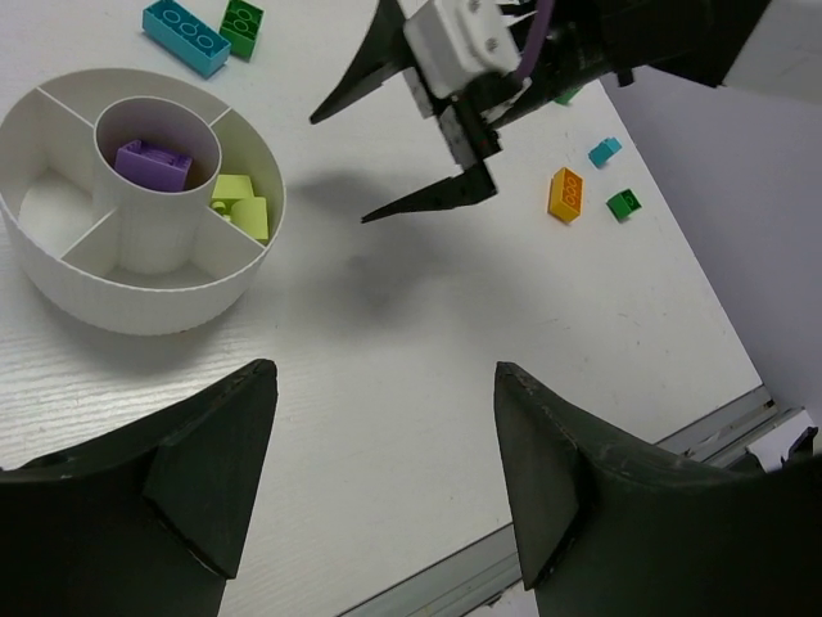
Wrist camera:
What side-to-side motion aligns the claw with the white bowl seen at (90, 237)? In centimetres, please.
15 centimetres left
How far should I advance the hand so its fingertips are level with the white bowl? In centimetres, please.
11 centimetres
